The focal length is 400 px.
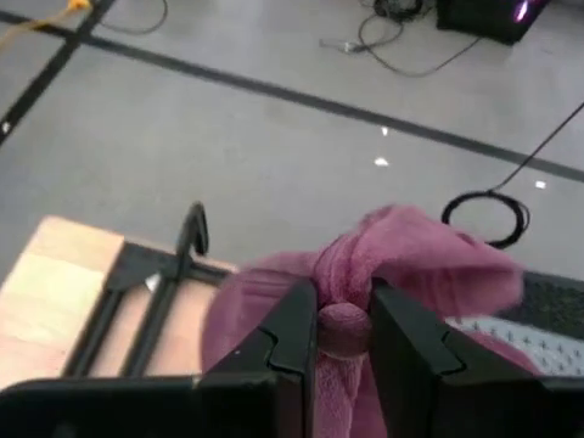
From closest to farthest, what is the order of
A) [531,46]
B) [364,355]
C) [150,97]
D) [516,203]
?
1. [364,355]
2. [516,203]
3. [150,97]
4. [531,46]

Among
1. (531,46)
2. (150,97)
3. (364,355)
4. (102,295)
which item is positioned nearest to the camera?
(364,355)

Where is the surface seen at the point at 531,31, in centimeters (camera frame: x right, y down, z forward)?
(136.6, -107.4, 220.3)

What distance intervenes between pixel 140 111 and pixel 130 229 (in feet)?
1.796

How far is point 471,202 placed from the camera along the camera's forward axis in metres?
1.589

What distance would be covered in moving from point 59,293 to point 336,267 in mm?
443

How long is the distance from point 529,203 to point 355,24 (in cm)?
124.7

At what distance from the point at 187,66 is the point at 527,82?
1.695 metres

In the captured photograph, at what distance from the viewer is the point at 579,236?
1.605m

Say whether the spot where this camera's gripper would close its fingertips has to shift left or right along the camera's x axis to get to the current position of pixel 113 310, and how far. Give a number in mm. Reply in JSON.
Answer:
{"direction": "left", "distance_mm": 210}

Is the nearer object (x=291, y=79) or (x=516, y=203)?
(x=516, y=203)

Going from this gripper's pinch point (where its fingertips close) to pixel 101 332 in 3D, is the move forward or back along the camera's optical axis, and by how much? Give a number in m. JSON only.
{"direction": "forward", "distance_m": 0.315}

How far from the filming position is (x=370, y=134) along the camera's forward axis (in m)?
1.720

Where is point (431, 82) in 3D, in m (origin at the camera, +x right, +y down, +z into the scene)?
(0.685, -0.673, 1.918)

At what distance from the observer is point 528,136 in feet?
5.954

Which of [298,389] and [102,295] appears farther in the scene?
[102,295]

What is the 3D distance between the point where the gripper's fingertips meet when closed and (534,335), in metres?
0.328

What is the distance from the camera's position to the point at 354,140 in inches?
66.74

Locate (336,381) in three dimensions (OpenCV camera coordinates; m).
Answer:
(0.012, 0.044, 0.106)

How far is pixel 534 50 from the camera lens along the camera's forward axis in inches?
83.48

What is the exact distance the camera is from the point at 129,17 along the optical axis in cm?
191.8

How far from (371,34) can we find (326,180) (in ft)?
3.171

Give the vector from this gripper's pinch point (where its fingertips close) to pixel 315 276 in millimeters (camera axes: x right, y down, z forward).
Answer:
(-6, -4, 0)

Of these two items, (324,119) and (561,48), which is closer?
(324,119)

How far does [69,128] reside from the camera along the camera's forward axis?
158.3 centimetres

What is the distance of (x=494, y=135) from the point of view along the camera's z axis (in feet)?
5.889

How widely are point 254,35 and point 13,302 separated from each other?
180.8 cm
